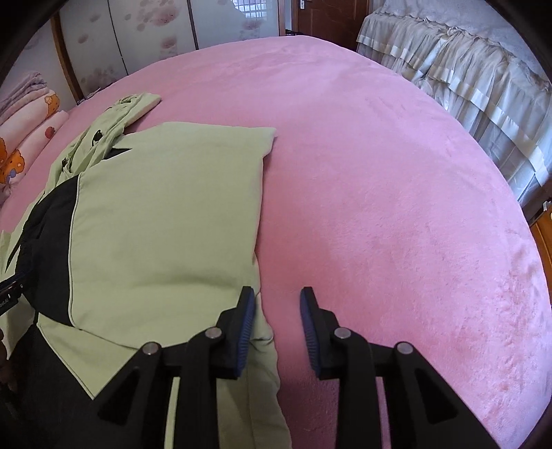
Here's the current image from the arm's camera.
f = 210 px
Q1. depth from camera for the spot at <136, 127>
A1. 264 mm

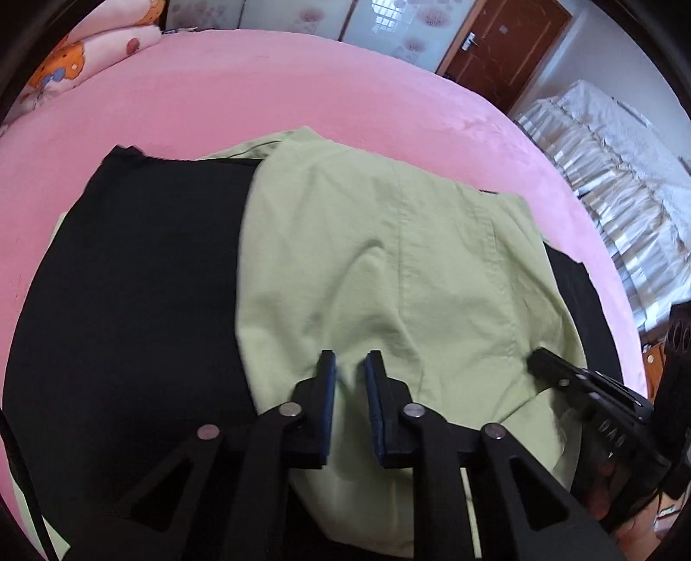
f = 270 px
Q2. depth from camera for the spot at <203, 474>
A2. 45 mm

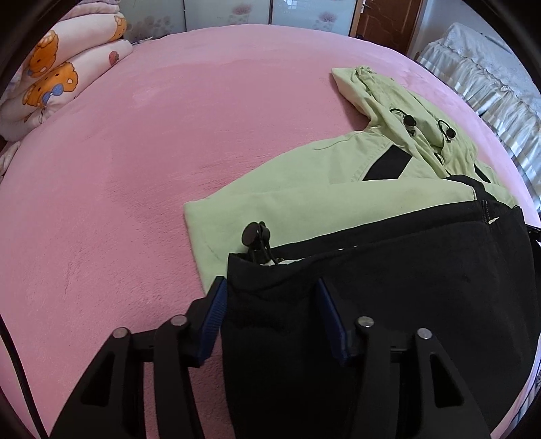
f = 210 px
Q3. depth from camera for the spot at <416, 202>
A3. 152 mm

